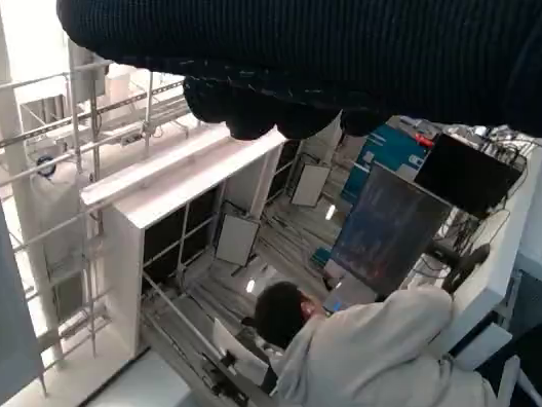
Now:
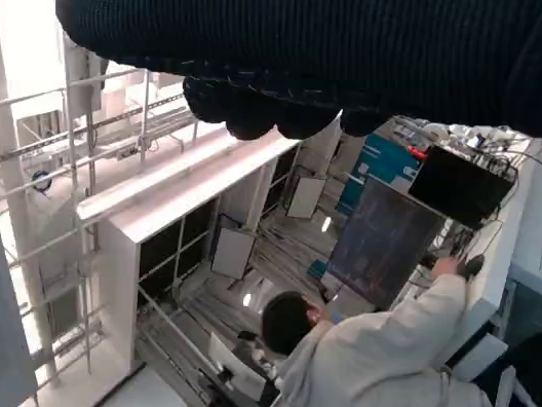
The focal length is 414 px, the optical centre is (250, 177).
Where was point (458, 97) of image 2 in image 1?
on the gripper
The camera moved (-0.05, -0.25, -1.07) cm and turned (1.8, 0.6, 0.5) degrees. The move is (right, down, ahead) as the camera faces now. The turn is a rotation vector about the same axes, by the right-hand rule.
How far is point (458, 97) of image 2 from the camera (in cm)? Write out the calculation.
Same point in image 1: it moves with the camera, so can't triangulate
Depth by eye ~ 5.9 cm
